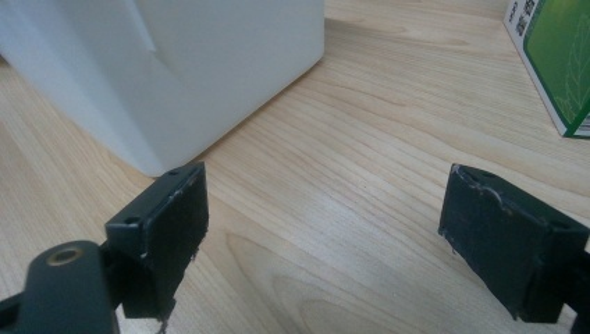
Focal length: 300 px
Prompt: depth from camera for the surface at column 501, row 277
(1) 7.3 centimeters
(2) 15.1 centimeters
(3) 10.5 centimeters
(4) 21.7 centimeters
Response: 1

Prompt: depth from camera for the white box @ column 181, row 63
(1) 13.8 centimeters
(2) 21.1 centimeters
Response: 1

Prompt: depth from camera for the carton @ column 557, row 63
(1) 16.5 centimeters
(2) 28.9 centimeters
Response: 1

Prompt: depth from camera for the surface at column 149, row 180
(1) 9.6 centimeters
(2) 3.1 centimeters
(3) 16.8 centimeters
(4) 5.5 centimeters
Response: 3

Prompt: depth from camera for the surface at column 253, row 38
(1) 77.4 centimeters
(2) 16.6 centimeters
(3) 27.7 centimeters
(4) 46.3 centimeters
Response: 2

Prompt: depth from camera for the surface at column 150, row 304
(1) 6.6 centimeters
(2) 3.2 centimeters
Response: 1

